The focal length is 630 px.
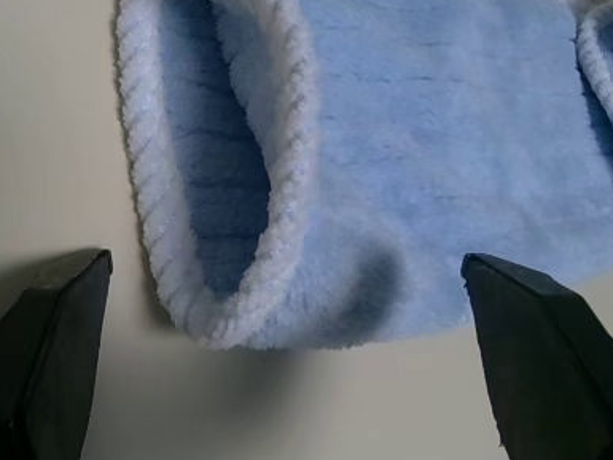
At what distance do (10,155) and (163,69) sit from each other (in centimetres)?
3.5

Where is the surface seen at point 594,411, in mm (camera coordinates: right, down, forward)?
(35, 22, 84)

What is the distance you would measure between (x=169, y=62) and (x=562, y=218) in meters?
0.123

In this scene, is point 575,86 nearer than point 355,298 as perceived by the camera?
No

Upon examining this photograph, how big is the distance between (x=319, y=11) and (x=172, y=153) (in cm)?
4.8

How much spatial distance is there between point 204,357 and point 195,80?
0.061 m

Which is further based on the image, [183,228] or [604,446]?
[183,228]

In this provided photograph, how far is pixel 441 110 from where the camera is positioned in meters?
0.163

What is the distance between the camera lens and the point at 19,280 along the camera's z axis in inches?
4.49

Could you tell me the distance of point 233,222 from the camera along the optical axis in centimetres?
13.0

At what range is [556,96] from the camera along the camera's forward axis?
0.209 meters

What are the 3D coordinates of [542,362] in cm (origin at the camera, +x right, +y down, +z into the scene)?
(3.4, 1.9, 9.8)

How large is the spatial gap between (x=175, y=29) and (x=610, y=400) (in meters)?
0.102

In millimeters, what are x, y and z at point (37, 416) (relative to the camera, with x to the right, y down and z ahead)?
(-32, 22, 72)

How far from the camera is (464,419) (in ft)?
0.666

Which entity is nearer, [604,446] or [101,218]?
[604,446]

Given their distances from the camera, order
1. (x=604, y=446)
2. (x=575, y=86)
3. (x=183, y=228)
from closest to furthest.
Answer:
(x=604, y=446) < (x=183, y=228) < (x=575, y=86)

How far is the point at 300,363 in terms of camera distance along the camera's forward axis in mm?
159

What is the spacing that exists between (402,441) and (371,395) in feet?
0.059

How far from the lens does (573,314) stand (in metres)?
0.098

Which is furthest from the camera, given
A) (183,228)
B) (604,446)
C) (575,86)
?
(575,86)

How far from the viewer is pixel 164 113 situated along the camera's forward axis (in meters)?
0.127

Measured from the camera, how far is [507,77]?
19.0cm
